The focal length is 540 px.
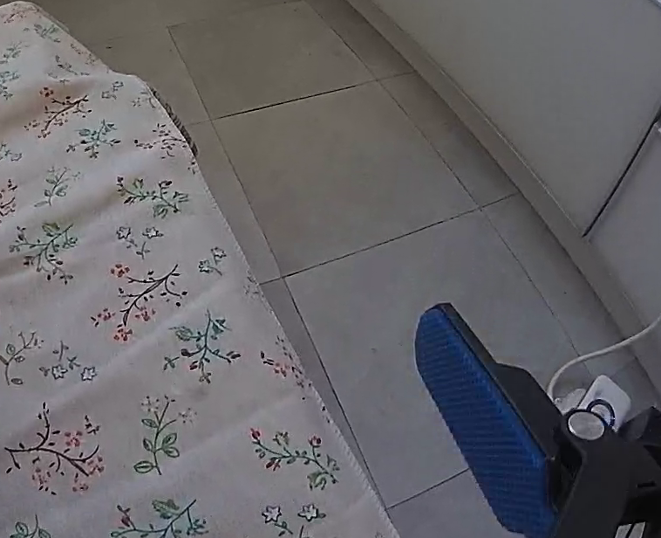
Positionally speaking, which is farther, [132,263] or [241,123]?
[241,123]

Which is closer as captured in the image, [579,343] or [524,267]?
[579,343]

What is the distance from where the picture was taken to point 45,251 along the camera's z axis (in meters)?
0.32

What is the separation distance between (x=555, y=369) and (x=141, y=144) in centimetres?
53.5

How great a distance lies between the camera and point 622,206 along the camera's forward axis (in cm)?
54.2

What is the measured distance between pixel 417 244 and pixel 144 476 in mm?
507

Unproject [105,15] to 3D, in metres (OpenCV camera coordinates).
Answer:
(-0.451, -0.516, 0.941)

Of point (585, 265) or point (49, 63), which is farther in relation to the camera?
point (585, 265)

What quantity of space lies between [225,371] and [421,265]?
1.406 ft

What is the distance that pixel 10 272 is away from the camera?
0.31m

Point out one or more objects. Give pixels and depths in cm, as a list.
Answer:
- tiled floor (342,78): 87.8 cm

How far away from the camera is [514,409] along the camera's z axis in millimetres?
88

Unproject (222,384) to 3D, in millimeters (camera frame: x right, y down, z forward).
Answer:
(-57, 65, 292)

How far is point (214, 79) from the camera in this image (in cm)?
84.7

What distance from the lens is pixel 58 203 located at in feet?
1.12

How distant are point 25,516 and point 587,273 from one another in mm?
679

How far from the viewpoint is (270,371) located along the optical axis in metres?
0.30

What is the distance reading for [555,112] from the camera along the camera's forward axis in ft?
1.94
